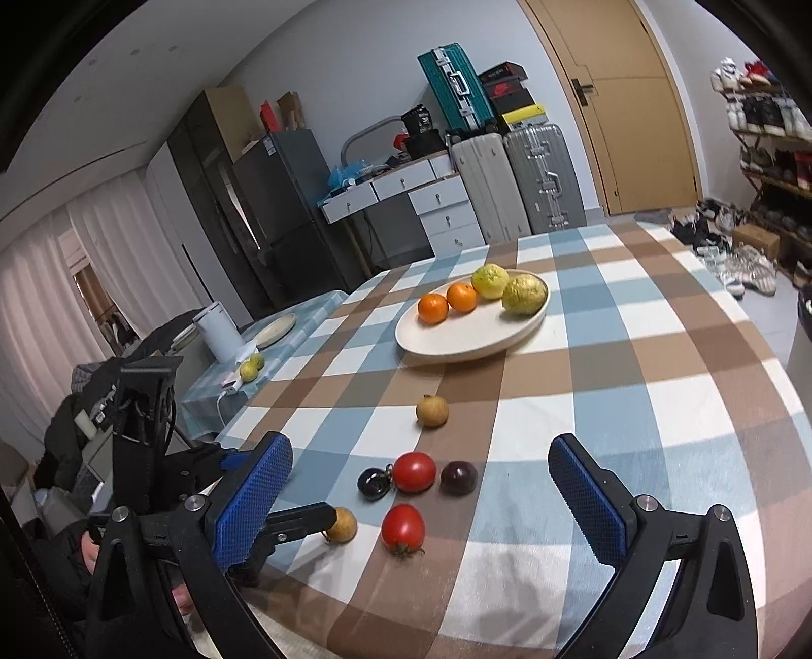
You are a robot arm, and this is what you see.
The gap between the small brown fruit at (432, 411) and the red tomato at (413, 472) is 4.5 cm.
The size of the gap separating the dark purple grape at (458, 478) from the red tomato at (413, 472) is 1.0 cm.
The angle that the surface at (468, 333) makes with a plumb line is 90 degrees.
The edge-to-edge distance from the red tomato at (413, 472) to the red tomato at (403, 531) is 2.1 cm.
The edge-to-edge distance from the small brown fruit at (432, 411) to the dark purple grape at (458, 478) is 6.0 cm.
